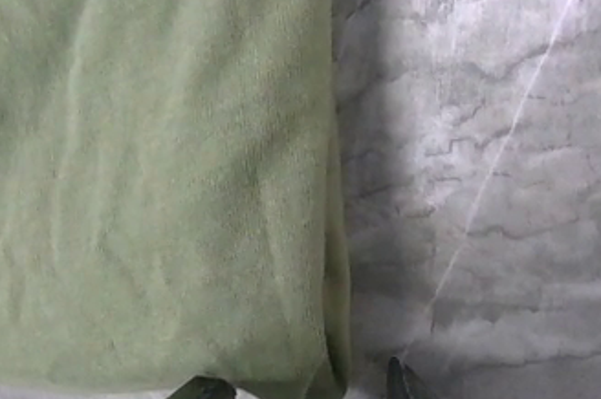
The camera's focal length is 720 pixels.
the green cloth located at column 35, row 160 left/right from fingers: 5.5 centimeters left
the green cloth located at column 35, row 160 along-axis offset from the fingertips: 3.2 centimeters
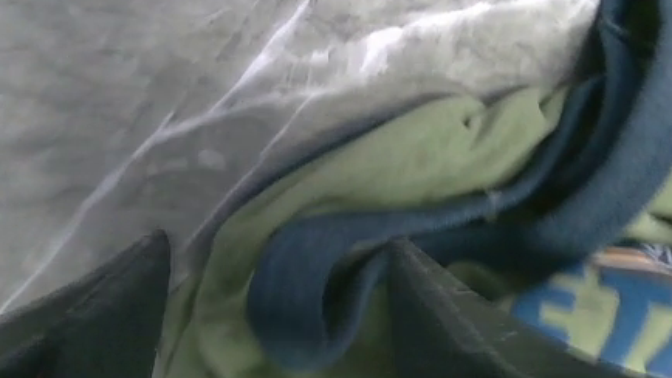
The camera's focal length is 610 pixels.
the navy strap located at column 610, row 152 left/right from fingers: 9.7 centimeters right
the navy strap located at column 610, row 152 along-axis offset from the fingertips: 4.0 centimeters
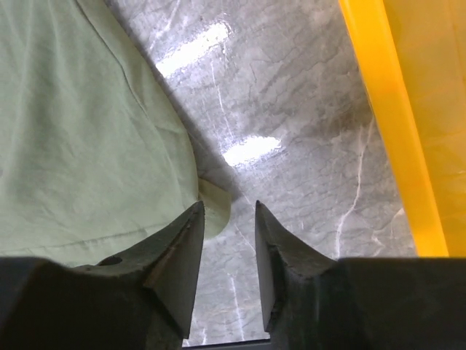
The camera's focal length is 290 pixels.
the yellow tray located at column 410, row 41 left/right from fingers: 9.0 centimeters right
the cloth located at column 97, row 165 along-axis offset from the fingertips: 7.3 centimeters
